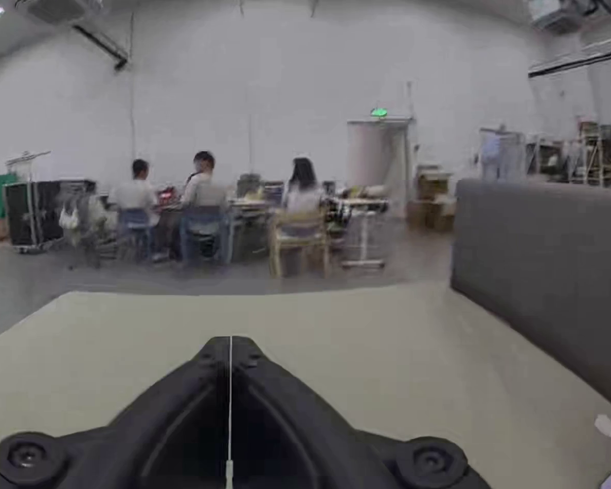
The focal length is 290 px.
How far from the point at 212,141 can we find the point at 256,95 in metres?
1.333

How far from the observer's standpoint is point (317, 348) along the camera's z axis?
0.925 metres

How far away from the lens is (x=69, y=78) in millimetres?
4448

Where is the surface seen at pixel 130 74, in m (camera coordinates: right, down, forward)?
(-3.634, -3.713, 4.763)

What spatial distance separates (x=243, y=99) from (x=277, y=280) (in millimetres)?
4156

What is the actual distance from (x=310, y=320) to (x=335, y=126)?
212.95 inches

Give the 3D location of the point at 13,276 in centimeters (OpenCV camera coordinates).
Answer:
(-370.5, 55.7, 244.6)

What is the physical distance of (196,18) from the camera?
4.728 metres

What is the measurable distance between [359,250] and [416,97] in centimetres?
420.2

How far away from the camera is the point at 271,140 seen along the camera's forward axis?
561.3cm

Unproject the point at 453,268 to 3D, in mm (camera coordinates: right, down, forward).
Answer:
(744, 131, 1371)

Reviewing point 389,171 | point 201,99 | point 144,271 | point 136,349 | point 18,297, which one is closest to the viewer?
point 136,349

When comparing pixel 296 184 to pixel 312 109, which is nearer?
pixel 296 184

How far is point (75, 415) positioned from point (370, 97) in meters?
6.646

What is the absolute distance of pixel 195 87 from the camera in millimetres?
5101

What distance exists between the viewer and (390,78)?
5.708m

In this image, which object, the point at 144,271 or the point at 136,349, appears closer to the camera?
the point at 136,349

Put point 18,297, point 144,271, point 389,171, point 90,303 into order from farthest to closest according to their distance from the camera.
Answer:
point 389,171 > point 144,271 > point 18,297 > point 90,303

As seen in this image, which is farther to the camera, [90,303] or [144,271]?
[144,271]

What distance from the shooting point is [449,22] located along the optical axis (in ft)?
18.228

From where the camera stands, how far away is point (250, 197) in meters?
3.962

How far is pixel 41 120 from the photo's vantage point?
4521 millimetres

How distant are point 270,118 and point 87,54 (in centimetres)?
471.7
